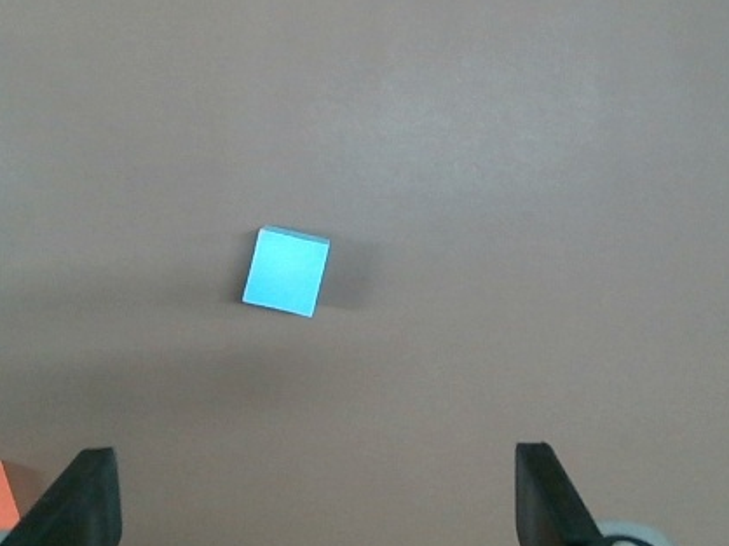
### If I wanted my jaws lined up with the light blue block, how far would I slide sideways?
left 4.7 cm

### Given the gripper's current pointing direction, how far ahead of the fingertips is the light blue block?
38.3 cm

